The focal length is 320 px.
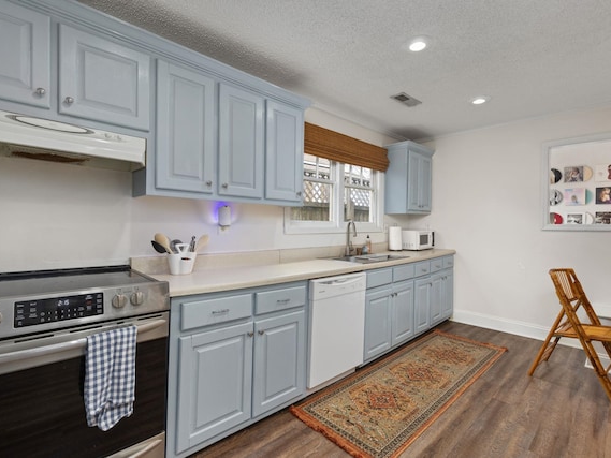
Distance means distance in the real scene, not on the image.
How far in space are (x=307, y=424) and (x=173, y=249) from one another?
1439 millimetres

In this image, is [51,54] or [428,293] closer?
[51,54]

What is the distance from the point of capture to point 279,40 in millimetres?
2156

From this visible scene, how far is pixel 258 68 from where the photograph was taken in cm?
255

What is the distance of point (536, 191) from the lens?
350cm

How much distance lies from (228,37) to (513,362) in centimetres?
360

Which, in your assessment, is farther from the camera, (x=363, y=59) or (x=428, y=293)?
(x=428, y=293)

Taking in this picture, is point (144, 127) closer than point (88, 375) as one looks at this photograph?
No

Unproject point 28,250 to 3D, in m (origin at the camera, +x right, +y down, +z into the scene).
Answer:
(-1.49, 0.12, 1.79)

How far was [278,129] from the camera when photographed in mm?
2470

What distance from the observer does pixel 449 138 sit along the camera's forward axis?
422cm

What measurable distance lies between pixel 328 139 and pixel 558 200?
2583 mm

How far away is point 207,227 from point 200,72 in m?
1.07

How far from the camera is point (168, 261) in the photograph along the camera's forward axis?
2185 millimetres

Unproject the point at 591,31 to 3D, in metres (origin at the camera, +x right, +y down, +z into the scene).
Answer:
(1.80, -1.25, 1.94)

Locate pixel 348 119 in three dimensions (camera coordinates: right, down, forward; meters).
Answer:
(0.49, -1.23, 3.57)

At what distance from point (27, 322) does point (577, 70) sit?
3.77 meters

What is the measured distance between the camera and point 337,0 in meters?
1.76

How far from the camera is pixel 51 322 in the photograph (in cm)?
132

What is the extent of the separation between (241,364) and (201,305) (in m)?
0.45

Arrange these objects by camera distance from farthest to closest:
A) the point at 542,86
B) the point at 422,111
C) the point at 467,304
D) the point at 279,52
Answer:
1. the point at 467,304
2. the point at 422,111
3. the point at 542,86
4. the point at 279,52

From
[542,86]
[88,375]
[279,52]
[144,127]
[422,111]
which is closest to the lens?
[88,375]

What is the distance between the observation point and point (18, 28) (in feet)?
4.80
